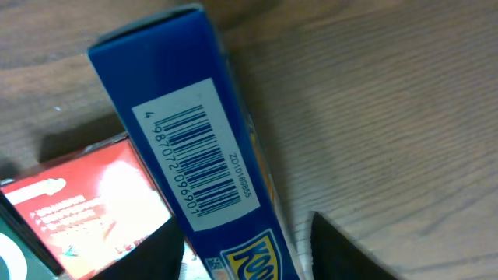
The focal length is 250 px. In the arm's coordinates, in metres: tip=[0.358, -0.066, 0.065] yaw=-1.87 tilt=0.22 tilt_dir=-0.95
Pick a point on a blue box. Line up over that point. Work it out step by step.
Blue box: pixel (158, 59)
Spot straight below the gripper: (246, 231)
Gap right in the picture ≈ -0.023 m
Gap up in the picture ≈ 0.060 m
Picture right, in the arm's axes = (cos(yaw), sin(yaw)) = (cos(-1.87), sin(-1.87)) = (-0.295, -0.956)
Picture up, in the arm's axes = (-sin(yaw), cos(yaw)) = (0.956, -0.295)
Move = gap right · picture right + gap up · picture up = -0.023 · (-0.295, -0.956) + 0.060 · (0.956, -0.295) = (0.064, 0.004) m
New position = tip + move = (0.358, -0.066) + (0.064, 0.004) = (0.422, -0.062) m
Length of the move = √(0.064² + 0.004²) = 0.064 m
Already lined up (within 0.02 m)? 0.064 ≥ 0.02, so no
